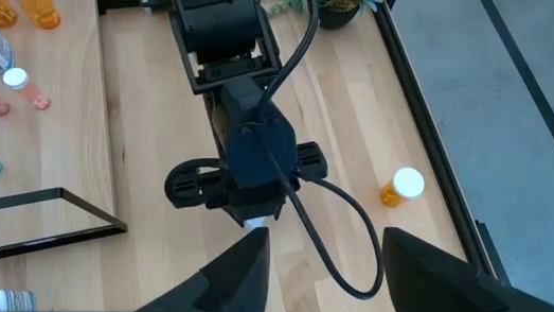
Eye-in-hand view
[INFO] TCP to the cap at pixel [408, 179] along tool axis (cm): 36.5
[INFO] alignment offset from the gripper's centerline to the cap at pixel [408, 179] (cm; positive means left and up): [-15.9, -10.4]
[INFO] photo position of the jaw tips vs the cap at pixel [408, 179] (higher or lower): lower
